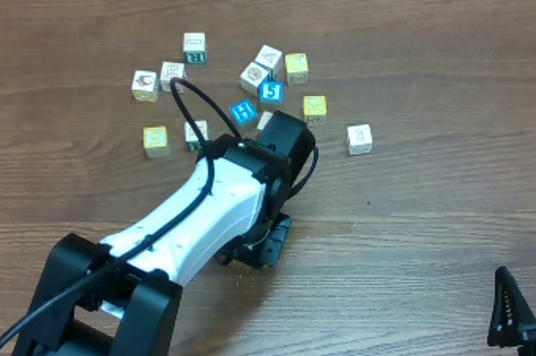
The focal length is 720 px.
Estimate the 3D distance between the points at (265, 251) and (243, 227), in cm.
18.9
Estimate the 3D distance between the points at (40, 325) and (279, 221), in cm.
38.9
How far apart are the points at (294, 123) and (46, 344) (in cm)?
35.4
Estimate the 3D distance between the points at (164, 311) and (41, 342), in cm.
9.3
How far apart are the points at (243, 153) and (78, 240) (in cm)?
20.1
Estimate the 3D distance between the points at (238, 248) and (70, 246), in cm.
33.5
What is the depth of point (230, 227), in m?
0.610
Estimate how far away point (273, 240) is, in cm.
83.0
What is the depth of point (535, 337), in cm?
68.5
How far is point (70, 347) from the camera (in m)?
0.499
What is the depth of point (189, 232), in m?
0.544
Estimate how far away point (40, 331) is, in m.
0.492
